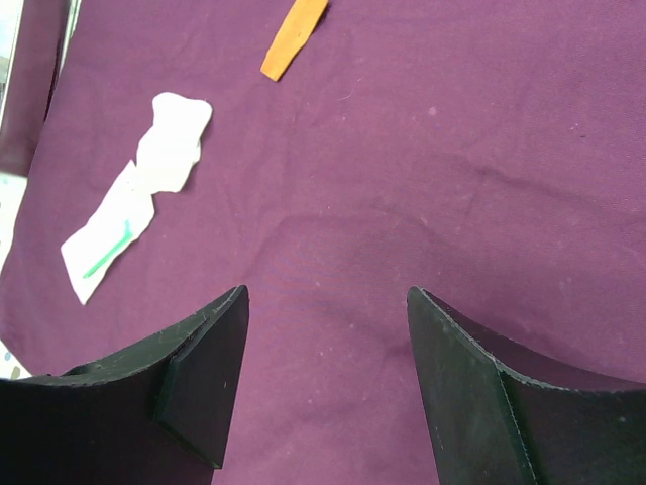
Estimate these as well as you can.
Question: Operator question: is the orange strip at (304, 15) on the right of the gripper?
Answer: No

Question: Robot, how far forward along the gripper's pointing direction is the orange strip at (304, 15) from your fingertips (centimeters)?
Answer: The orange strip at (304, 15) lies ahead of the gripper tips, along the gripper axis, by 18.8 cm.

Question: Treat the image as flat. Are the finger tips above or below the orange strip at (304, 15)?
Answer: In the image, the finger tips are below the orange strip at (304, 15).

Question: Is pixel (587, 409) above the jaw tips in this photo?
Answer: No.

